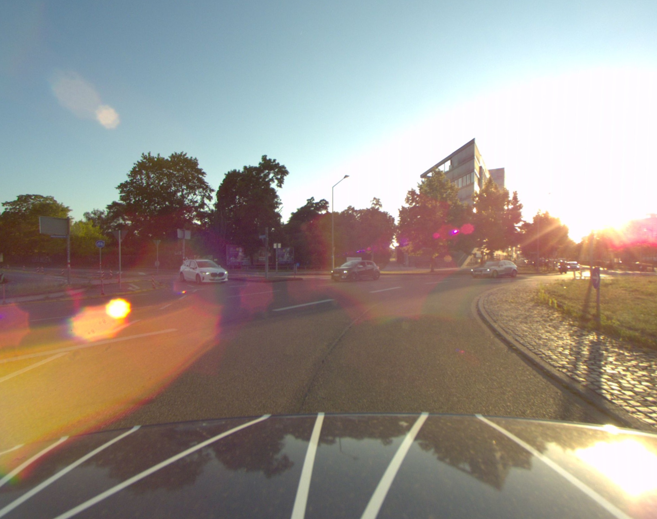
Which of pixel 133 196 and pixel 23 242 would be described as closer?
pixel 133 196

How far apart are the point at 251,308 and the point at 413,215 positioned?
3129 centimetres

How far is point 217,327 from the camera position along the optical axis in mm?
7465

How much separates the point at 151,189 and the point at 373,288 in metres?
44.7

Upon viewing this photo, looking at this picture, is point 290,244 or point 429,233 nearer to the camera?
point 429,233

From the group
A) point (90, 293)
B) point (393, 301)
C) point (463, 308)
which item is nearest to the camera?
point (463, 308)

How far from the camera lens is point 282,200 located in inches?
2441

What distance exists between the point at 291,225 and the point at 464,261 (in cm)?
3567

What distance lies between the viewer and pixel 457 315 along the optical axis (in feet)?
28.4

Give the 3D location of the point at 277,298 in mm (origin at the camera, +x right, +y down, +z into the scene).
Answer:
(-2132, 1634, 12711)

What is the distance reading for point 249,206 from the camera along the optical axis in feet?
129

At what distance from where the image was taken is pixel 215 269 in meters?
19.6

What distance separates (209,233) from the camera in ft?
148

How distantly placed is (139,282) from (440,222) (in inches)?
1184

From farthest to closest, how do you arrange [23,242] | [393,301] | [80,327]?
[23,242], [393,301], [80,327]

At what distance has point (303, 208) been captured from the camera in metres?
71.2

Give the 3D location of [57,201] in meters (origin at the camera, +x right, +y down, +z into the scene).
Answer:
(-62.16, -13.36, 68.82)

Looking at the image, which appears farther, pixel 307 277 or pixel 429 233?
pixel 429 233

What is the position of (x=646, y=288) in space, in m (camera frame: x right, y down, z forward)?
(12.57, 1.14, 12.45)

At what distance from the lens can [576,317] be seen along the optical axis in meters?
7.26

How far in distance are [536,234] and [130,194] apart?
73.8m

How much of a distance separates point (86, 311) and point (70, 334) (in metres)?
3.98

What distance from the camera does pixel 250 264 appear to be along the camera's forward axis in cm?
4266
